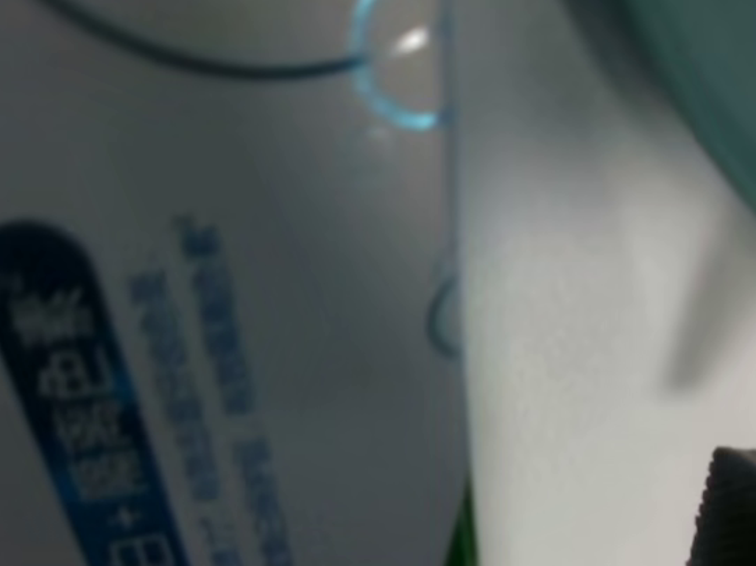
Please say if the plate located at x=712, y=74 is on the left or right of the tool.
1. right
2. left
1
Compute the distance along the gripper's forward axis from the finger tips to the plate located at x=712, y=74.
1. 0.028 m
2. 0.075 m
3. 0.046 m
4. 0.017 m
4
